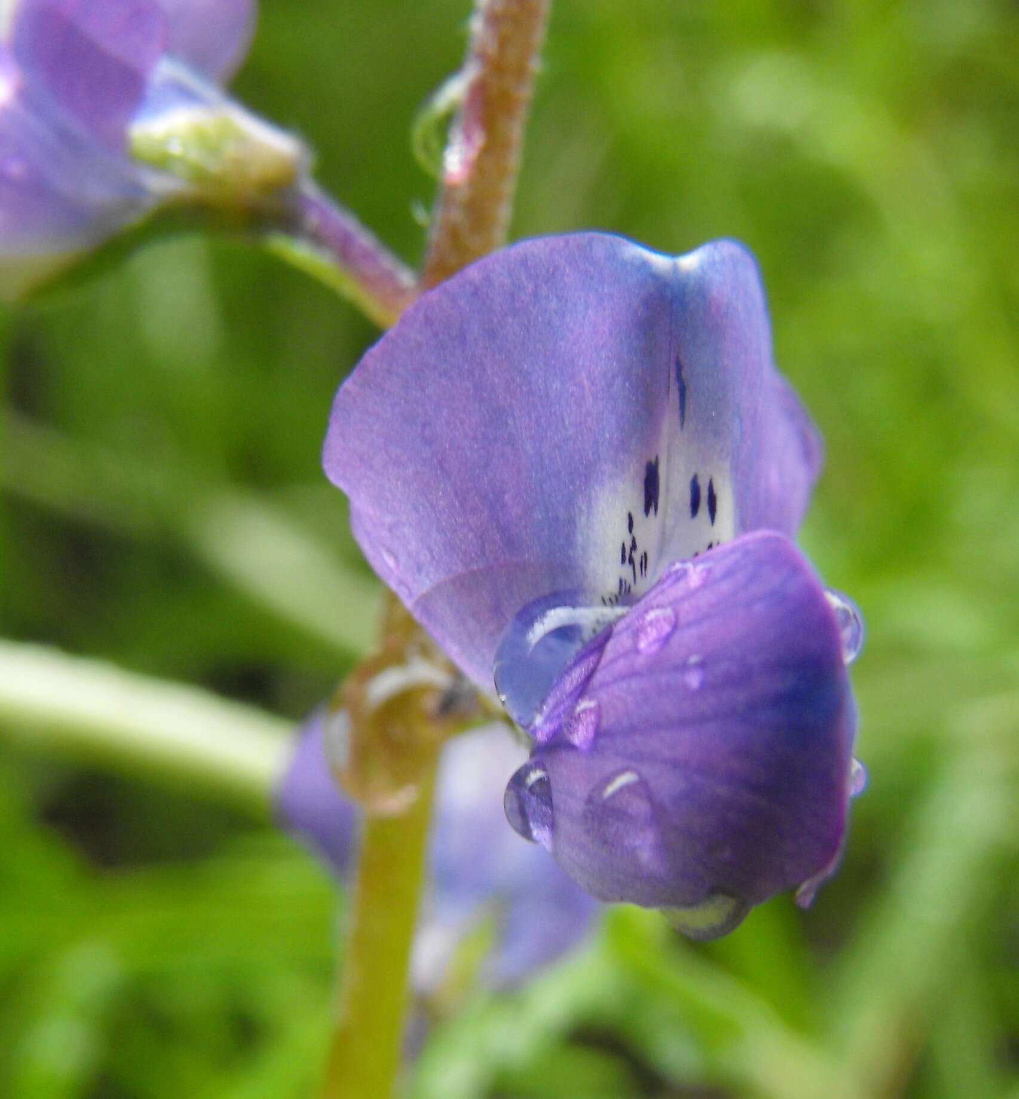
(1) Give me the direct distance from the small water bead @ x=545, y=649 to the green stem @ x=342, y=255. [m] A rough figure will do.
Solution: 0.01 m
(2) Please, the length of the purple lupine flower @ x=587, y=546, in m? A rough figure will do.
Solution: 0.01 m
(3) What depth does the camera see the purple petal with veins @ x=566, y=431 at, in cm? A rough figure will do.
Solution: 3 cm
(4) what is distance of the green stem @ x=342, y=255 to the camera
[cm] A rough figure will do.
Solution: 4 cm
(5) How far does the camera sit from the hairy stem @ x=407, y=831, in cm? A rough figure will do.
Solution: 4 cm
